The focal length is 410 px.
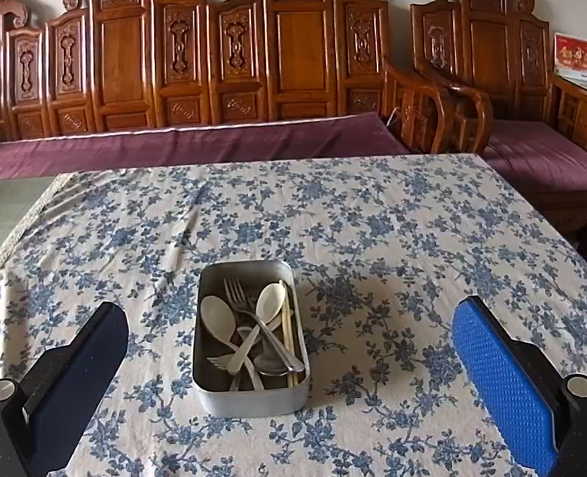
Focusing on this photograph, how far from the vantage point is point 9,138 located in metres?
1.44

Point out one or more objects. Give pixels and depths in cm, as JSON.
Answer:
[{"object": "metal tin", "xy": [251, 394], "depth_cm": 38.3}, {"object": "floral tablecloth", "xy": [358, 466], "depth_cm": 36.2}, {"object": "spoons", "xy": [219, 313], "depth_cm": 51.2}, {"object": "bench", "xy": [226, 51], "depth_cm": 140.6}]

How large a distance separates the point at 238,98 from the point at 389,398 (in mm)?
1304

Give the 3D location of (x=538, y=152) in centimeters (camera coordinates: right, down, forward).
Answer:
(84.8, -27.3, 119.2)

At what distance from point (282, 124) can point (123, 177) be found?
2.430 feet

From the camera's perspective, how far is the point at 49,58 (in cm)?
134.6

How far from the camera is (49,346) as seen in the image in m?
0.47

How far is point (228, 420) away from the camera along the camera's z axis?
41.0 cm

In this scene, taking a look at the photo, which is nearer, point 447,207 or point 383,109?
point 447,207

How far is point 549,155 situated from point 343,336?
113.3 cm

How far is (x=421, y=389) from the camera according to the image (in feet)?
1.43

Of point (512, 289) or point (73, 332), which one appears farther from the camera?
point (512, 289)

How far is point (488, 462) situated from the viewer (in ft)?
1.14

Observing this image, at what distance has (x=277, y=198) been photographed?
2.609ft

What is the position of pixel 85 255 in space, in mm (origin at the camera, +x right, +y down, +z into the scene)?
(-360, 37, 639)

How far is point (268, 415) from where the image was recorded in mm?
413

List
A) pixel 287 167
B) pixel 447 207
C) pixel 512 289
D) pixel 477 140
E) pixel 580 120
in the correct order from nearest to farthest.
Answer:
pixel 512 289 → pixel 447 207 → pixel 287 167 → pixel 477 140 → pixel 580 120

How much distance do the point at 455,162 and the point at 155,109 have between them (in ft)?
3.70
